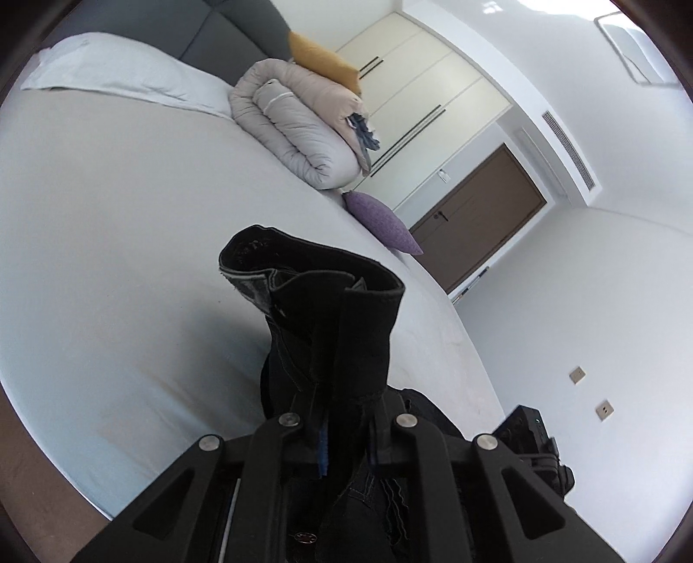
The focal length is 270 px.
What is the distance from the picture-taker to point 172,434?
13.0 cm

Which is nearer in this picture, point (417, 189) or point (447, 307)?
point (447, 307)

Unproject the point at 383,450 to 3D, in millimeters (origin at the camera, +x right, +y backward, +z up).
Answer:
(11, -71, -45)

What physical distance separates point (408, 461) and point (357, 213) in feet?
4.286

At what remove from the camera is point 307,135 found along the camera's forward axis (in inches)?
39.00

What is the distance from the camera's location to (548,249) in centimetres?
247.7

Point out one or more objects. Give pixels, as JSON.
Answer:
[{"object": "white bed", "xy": [108, 238]}, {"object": "black pants", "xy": [328, 312]}]

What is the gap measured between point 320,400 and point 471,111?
3.140 m

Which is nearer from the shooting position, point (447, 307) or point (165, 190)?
point (165, 190)

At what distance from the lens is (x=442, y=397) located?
494 millimetres

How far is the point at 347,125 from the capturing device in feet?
3.321

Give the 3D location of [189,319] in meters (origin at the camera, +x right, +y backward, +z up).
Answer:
(-0.138, -0.207, -0.018)

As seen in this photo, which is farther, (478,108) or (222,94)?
(478,108)

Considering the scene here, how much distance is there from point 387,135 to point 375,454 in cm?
290.1

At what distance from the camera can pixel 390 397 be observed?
0.305 ft

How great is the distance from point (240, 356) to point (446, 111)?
300.4 centimetres

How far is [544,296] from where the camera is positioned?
7.053 feet

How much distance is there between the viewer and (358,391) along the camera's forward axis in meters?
0.086
